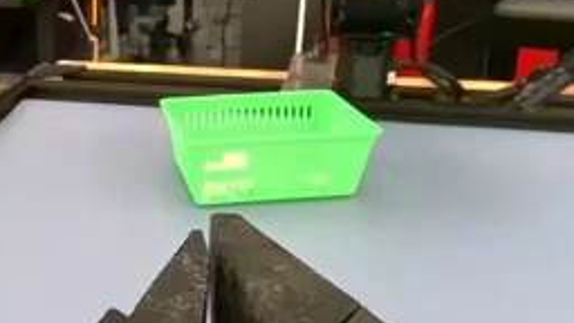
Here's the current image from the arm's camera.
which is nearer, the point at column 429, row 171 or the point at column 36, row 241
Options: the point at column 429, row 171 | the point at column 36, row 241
the point at column 36, row 241
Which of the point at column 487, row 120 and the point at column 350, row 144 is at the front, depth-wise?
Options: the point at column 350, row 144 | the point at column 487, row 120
the point at column 350, row 144
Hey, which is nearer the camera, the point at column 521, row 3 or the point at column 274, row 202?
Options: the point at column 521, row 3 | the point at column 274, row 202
the point at column 274, row 202
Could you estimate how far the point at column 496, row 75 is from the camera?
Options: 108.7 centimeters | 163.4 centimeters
108.7 centimeters
